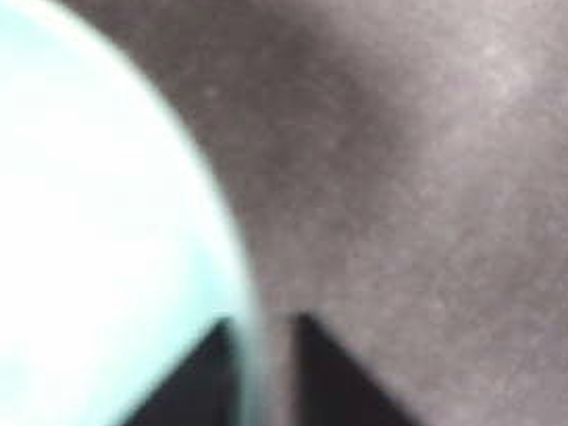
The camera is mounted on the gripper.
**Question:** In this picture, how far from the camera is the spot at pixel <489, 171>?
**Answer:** about 15.9 cm

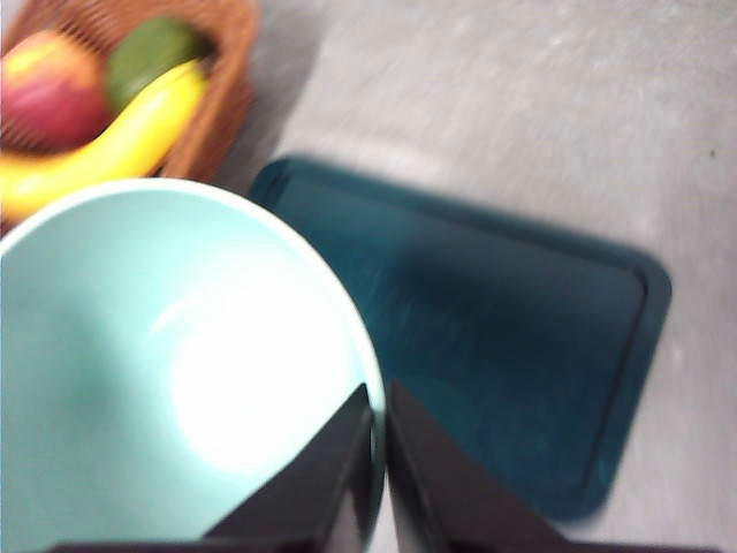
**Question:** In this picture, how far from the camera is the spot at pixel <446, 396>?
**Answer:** about 29.7 cm

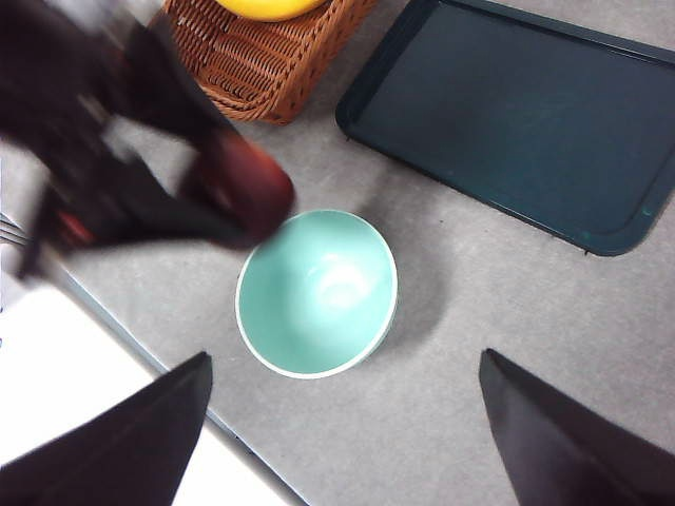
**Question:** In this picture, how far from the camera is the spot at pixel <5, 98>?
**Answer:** about 16.6 cm

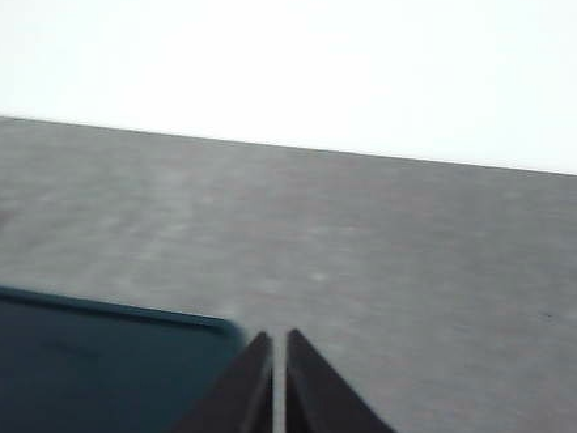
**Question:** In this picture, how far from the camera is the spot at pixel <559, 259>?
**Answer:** about 55.6 cm

